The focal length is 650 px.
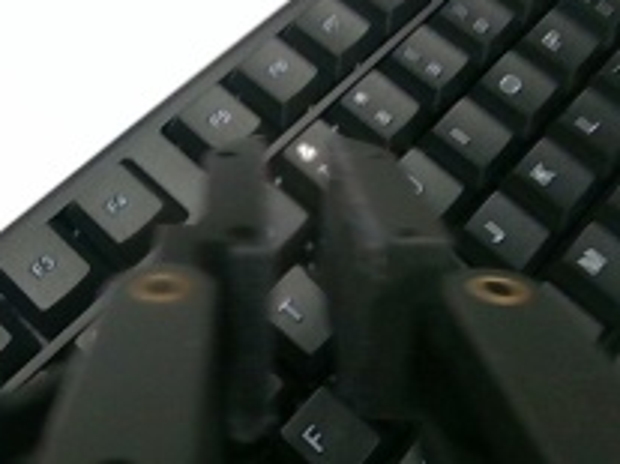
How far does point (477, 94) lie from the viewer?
152mm

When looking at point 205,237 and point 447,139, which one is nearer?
point 205,237

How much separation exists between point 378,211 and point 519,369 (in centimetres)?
3.0

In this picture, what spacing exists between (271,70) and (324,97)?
0.046ft

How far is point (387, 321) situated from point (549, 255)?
7.2cm

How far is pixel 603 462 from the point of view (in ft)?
0.179

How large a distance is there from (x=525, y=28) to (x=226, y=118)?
80 millimetres

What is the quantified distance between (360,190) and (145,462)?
0.175 ft

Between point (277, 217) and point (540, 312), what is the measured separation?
6.4cm

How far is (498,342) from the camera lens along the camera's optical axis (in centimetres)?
6.9

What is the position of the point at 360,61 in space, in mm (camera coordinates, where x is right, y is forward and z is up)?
(11, 156, 40)

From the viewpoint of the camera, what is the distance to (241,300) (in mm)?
82

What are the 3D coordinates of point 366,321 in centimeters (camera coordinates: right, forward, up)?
(0.7, 8.3, -1.1)

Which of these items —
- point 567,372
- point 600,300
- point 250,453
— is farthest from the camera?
point 600,300

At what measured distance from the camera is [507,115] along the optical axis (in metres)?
0.152

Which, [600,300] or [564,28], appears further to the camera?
[564,28]

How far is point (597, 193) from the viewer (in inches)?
5.90

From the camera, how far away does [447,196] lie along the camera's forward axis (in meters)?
0.139

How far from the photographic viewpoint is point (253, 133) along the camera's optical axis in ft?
0.457

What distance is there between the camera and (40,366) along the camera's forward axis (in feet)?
0.374

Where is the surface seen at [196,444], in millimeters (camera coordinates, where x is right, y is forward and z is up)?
(-10, 54, -18)

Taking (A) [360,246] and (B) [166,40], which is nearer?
(A) [360,246]

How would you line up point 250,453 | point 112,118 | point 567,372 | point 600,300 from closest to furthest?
point 567,372 < point 250,453 < point 600,300 < point 112,118
